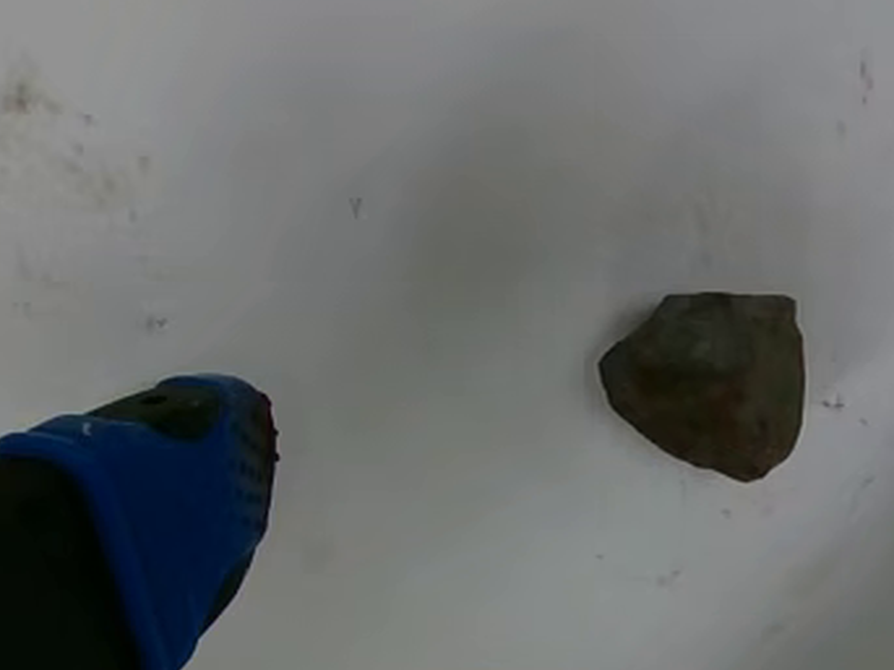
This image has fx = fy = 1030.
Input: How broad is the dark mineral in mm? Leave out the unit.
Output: 25
